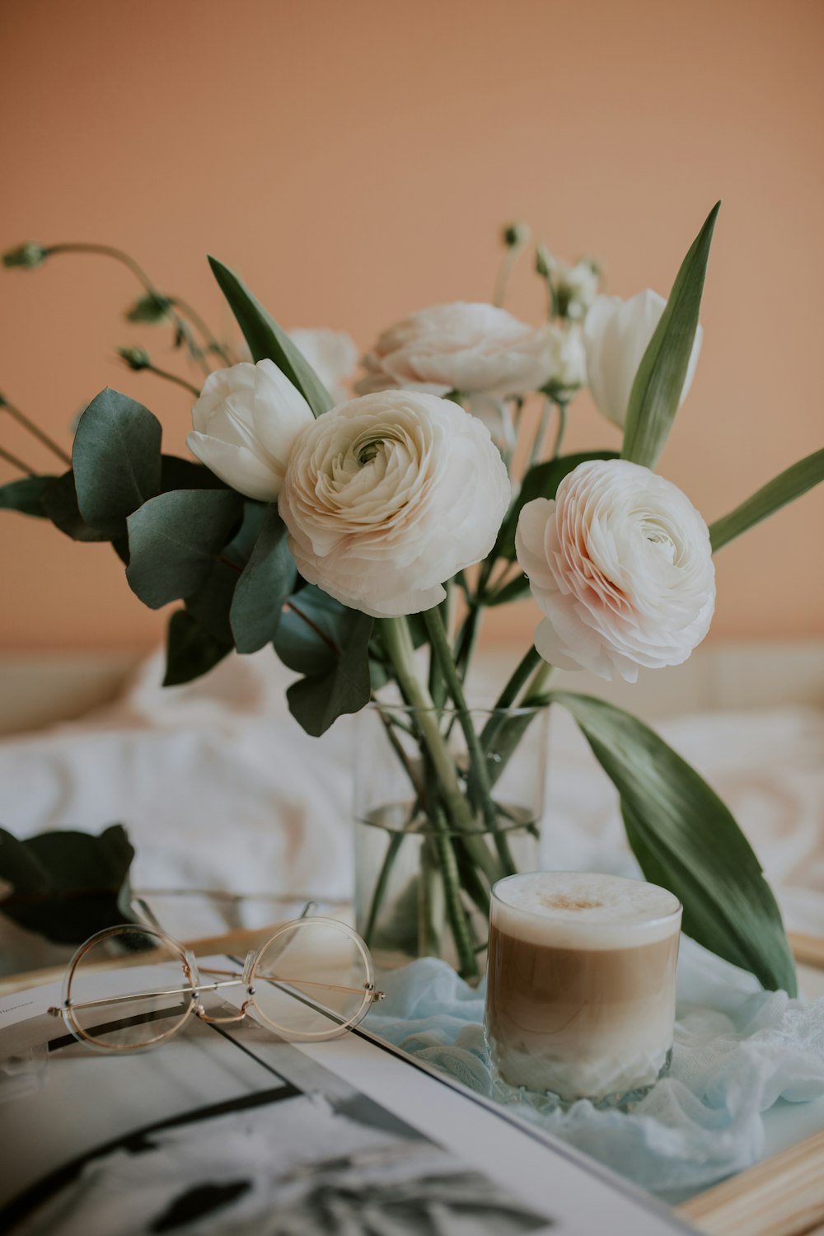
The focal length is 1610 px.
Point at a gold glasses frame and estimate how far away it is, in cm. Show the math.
Pixel: (219, 984)
Opposite edges: (63, 991), (372, 979)
Size in the image = sqrt((372 - 63)**2 + (991 - 979)**2) = 309 px
Physical size ~ 12.5 cm
Distance = focal length * physical size / size in the image = 1610 * 12.5 / 309 = 65.1 cm
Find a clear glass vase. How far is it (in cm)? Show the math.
Pixel: (441, 825)
Opposite edges: (404, 963), (470, 711)
Size in the image = sqrt((470 - 404)**2 + (963 - 711)**2) = 260 px
Physical size ~ 12.0 cm
Distance = focal length * physical size / size in the image = 1610 * 12.0 / 260 = 74.3 cm
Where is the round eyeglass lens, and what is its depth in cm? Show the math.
Pixel: (128, 989)
Opposite edges: (67, 1021), (185, 958)
Size in the image = sqrt((185 - 67)**2 + (1021 - 958)**2) = 134 px
Physical size ~ 5.4 cm
Distance = focal length * physical size / size in the image = 1610 * 5.4 / 134 = 64.9 cm
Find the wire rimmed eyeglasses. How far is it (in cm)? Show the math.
Pixel: (182, 988)
Opposite edges: (49, 1010), (372, 976)
Size in the image = sqrt((372 - 49)**2 + (1010 - 976)**2) = 325 px
Physical size ~ 13.4 cm
Distance = focal length * physical size / size in the image = 1610 * 13.4 / 325 = 66.4 cm
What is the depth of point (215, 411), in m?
0.622
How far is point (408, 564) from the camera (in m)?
0.597
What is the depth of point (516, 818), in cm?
74.9
